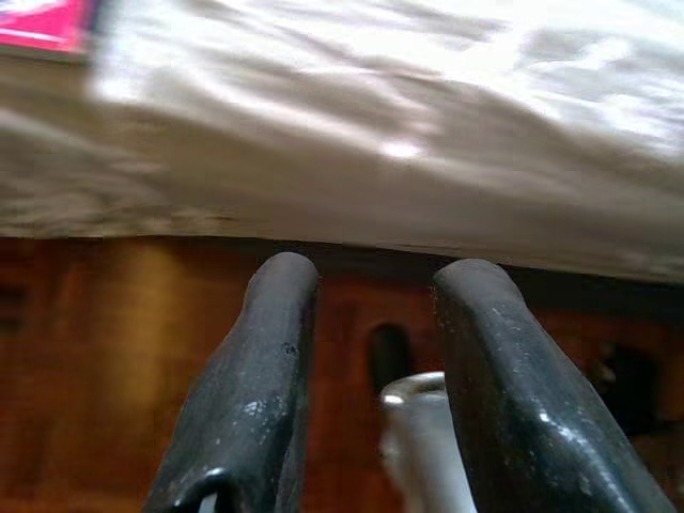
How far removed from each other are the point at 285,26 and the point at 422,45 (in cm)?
7.5

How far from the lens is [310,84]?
23.4 centimetres

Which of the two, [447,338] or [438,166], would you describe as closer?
[447,338]

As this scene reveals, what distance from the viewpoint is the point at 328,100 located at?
23.4 centimetres

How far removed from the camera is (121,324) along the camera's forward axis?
850 mm

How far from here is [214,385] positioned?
60 millimetres

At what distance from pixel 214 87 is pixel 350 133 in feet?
0.255

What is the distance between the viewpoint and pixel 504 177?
24.6 centimetres

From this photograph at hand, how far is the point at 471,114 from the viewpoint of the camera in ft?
0.765

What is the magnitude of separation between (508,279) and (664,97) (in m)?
0.216

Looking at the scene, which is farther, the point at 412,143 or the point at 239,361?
the point at 412,143

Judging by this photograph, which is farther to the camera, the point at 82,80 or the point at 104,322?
the point at 104,322

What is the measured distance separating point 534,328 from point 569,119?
7.94 inches

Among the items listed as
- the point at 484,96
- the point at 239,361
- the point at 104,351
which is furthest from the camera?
the point at 104,351

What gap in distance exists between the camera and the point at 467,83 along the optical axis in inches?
9.13

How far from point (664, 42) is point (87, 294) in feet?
3.105

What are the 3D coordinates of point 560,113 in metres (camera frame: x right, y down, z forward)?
(0.113, -0.075, 0.230)

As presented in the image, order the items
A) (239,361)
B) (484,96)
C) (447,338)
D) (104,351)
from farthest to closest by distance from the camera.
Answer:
(104,351), (484,96), (447,338), (239,361)

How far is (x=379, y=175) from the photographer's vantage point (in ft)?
0.815

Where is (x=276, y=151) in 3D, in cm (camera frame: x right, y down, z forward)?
(-4.0, -5.8, 24.4)

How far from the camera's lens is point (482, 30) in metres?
0.234

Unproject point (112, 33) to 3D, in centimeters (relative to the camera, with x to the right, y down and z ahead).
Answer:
(-12.9, -12.0, 23.5)

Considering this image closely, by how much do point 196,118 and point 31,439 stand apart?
0.916 metres
